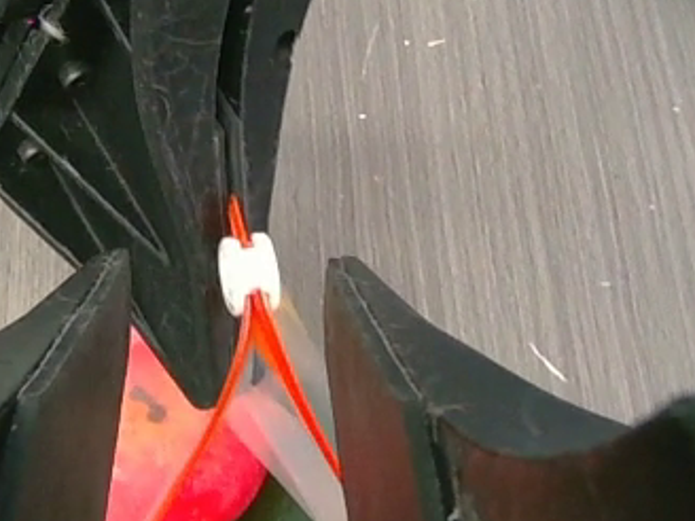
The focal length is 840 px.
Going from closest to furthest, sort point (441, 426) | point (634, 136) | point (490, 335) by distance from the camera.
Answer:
point (441, 426)
point (490, 335)
point (634, 136)

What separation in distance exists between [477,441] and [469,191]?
398 millimetres

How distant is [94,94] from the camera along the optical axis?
17.1cm

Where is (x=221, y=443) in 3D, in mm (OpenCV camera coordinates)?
(-40, 57, 266)

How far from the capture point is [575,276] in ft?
1.509

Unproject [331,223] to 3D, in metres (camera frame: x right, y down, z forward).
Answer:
(-0.009, -0.020, 0.438)

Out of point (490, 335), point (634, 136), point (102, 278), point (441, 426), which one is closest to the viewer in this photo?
point (441, 426)

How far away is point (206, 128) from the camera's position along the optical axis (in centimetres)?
16.0

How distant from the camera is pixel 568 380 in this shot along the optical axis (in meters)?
0.444

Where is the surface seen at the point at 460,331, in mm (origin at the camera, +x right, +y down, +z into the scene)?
(56, 35, 438)

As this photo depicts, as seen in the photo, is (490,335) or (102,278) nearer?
(102,278)

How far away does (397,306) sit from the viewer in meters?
0.119

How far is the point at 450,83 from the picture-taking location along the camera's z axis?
475mm

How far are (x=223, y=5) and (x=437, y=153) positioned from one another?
32.4 centimetres

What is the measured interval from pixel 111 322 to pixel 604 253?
0.387 metres

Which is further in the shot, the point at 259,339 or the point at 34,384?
the point at 259,339

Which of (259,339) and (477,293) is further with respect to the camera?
(477,293)

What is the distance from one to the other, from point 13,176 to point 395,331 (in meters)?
0.117

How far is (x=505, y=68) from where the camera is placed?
0.485m

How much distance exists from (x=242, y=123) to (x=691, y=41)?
0.430m

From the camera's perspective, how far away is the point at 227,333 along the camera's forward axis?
0.181 m

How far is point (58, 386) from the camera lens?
0.087 m

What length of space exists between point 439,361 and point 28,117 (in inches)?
4.47
